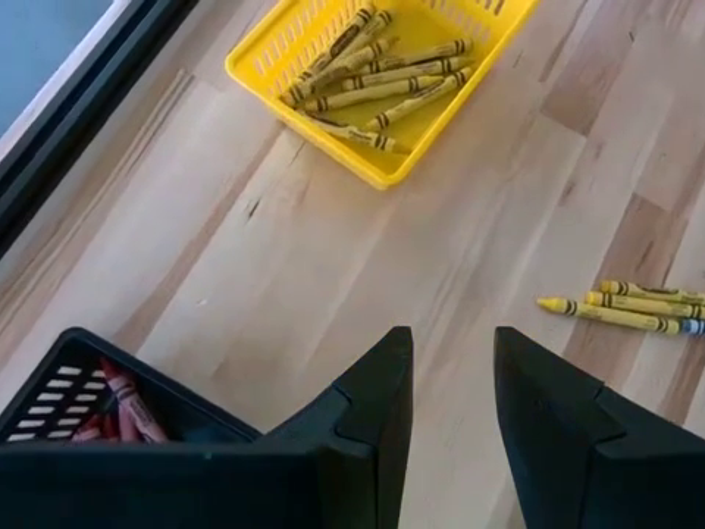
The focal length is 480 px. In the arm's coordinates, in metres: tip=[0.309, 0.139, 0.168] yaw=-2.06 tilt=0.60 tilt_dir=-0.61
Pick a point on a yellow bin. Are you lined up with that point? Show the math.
Yellow bin: at (301, 24)
Going straight down, the gripper lands at: (408, 375)
Gap right in the picture ~ -0.065 m
Gap up in the picture ~ 0.200 m
Picture right, in the arm's axes = (cos(yaw), sin(yaw)) = (cos(-2.06), sin(-2.06)) = (-0.470, -0.883)
Picture up, in the arm's axes = (-sin(yaw), cos(yaw)) = (0.883, -0.470)
Move = gap right * picture right + gap up * picture up = -0.065 * (-0.470, -0.883) + 0.200 * (0.883, -0.470) = (0.207, -0.037) m
Target = tip + move = (0.309, 0.139) + (0.207, -0.037) = (0.516, 0.102) m
Distance to move = sqrt(0.207**2 + (-0.037)**2) = 0.210 m
Lined up (within 0.02 m)? 0.210 >= 0.02, so no
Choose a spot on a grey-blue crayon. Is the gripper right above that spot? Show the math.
Grey-blue crayon: at (699, 328)
Going straight down, the gripper lands at: (408, 375)
Gap right in the picture ~ 0.187 m
Gap up in the picture ~ 0.028 m
Picture right, in the arm's axes = (cos(yaw), sin(yaw)) = (cos(-2.06), sin(-2.06)) = (-0.470, -0.883)
Picture up, in the arm's axes = (-sin(yaw), cos(yaw)) = (0.883, -0.470)
Move = gap right * picture right + gap up * picture up = 0.187 * (-0.470, -0.883) + 0.028 * (0.883, -0.470) = (-0.063, -0.178) m
Target = tip + move = (0.309, 0.139) + (-0.063, -0.178) = (0.246, -0.039) m
Distance to move = sqrt((-0.063)**2 + (-0.178)**2) = 0.189 m
Lined up (within 0.02 m)? 0.189 >= 0.02, so no
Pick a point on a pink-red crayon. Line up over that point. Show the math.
Pink-red crayon: at (119, 382)
Going straight down, the gripper lands at: (408, 375)
Gap right in the picture ~ -0.149 m
Gap up in the picture ~ -0.005 m
Picture right, in the arm's axes = (cos(yaw), sin(yaw)) = (cos(-2.06), sin(-2.06)) = (-0.470, -0.883)
Picture up, in the arm's axes = (-sin(yaw), cos(yaw)) = (0.883, -0.470)
Move = gap right * picture right + gap up * picture up = -0.149 * (-0.470, -0.883) + (-0.005) * (0.883, -0.470) = (0.066, 0.134) m
Target = tip + move = (0.309, 0.139) + (0.066, 0.134) = (0.375, 0.273) m
Distance to move = sqrt(0.066**2 + 0.134**2) = 0.149 m
Lined up before the move (within 0.02 m)? 0.149 >= 0.02, so no
